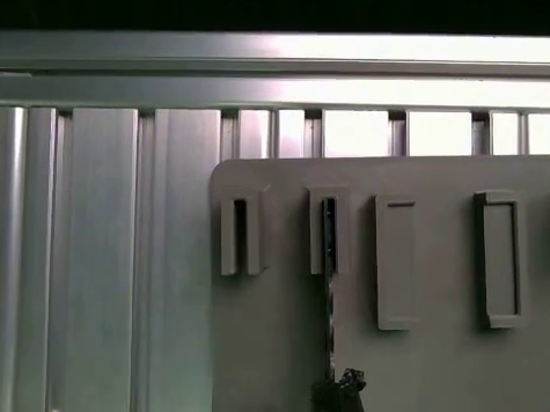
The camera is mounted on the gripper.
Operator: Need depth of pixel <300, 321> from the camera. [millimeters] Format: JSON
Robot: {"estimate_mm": 207}
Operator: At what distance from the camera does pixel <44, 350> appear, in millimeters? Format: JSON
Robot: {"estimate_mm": 218}
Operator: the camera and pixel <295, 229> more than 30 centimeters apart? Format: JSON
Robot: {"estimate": false}
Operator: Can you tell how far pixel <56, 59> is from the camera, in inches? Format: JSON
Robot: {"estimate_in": 8.6}
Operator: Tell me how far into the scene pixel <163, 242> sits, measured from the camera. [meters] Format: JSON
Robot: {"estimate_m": 0.215}
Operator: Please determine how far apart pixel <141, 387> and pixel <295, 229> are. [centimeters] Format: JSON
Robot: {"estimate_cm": 10.2}
